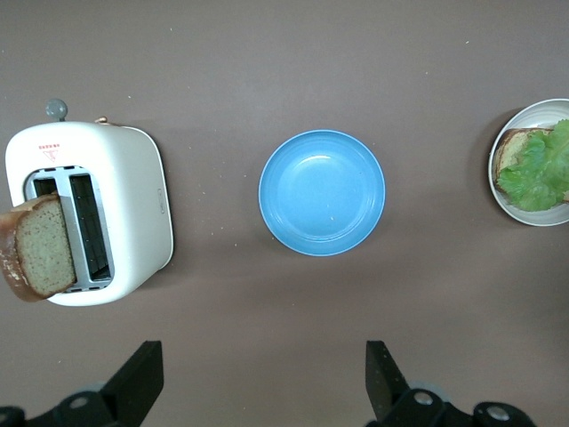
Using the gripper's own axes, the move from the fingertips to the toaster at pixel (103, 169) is 0.201 metres left, 0.097 metres up and 0.238 metres forward.
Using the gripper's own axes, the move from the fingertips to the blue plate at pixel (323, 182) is 0.067 metres right, 0.083 metres up and 0.398 metres forward.
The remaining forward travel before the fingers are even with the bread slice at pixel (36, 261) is 0.196 metres.
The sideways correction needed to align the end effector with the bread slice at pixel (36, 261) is 0.254 metres left.
